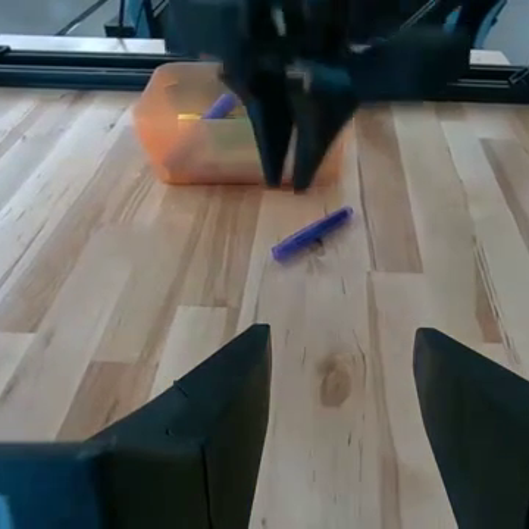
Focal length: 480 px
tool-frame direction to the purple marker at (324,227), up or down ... down
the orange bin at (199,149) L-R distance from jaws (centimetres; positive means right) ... -10.7
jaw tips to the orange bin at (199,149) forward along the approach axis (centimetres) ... 32.8
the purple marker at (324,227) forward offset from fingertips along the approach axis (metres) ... 0.285
